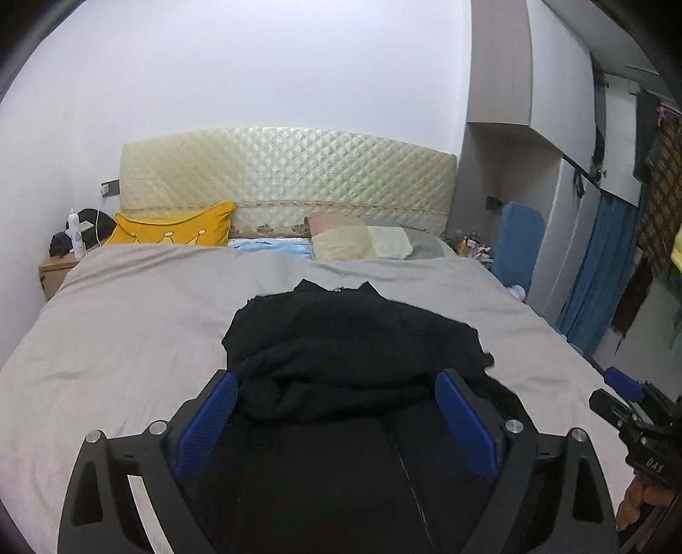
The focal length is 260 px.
Work out whether the point at column 183, row 292 or the point at column 528, row 364 is the more distant one. Use a full sentence.
=> As for the point at column 183, row 292 and the point at column 528, row 364, the farther away is the point at column 183, row 292.
Please tell me whether the point at column 341, row 284 or the point at column 358, row 352 is farther from the camera. Use a full sentence.
=> Between the point at column 341, row 284 and the point at column 358, row 352, the object deeper in the scene is the point at column 341, row 284.
I want the one farther from the camera, the point at column 354, row 102 or the point at column 391, row 310. Use a full sentence.
=> Ranking the point at column 354, row 102 and the point at column 391, row 310 by depth, the farther comes out as the point at column 354, row 102.
Depth estimate for the point at column 267, row 449, please. Use a full sentence.
=> The camera sees the point at column 267, row 449 at a depth of 281mm.
